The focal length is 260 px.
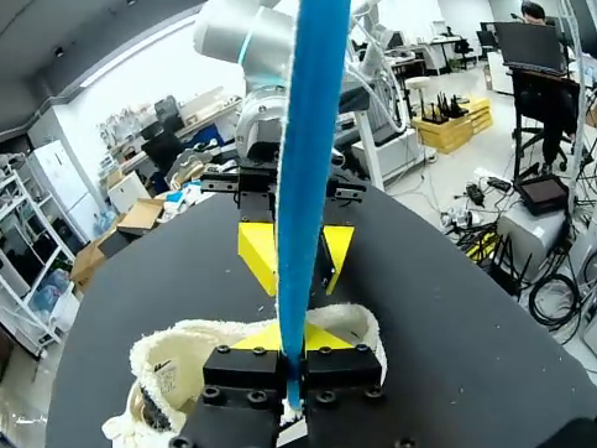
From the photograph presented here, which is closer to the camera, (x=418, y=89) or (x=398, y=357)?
(x=398, y=357)

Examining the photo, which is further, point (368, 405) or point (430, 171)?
point (430, 171)

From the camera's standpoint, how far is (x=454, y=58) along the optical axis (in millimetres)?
4460

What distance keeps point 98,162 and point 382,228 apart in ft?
17.115

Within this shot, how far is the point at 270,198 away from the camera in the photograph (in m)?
0.185

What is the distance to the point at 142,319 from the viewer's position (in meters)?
0.326

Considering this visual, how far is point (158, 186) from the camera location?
385.6cm

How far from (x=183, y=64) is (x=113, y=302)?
4631 mm

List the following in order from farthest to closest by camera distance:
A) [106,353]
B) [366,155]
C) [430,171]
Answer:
[430,171] > [366,155] > [106,353]

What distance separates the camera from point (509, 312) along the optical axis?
15.7 cm

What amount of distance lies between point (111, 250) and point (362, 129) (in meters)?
1.578

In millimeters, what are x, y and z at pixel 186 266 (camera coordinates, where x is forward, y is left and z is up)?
(398, 185, -70)

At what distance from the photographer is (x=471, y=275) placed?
0.671 ft

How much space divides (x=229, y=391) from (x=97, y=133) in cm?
539.6

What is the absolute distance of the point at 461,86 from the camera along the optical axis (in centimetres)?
333.7

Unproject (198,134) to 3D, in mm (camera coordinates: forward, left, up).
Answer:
(3840, 1613, 1458)

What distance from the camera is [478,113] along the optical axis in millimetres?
1870

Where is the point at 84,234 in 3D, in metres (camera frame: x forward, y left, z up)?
(2.858, 3.102, -0.138)

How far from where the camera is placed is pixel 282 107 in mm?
265

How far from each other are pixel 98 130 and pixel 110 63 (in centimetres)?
127.8

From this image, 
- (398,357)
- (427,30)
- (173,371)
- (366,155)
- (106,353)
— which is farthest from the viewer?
(427,30)

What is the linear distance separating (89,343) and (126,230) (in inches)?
39.62

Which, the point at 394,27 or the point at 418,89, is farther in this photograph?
the point at 394,27
